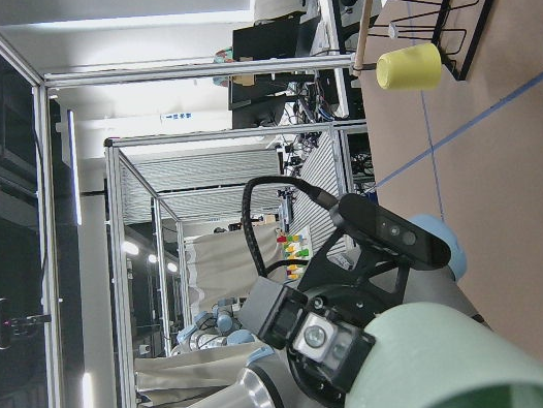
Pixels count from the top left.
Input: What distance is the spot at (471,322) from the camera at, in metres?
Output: 0.205 metres
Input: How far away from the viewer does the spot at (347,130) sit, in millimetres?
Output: 2056 millimetres
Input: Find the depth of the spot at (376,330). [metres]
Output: 0.214 metres
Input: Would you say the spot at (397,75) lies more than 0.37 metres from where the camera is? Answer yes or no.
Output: yes
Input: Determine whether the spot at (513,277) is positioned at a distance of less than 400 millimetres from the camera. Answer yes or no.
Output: no
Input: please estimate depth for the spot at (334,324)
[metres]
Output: 0.210 metres
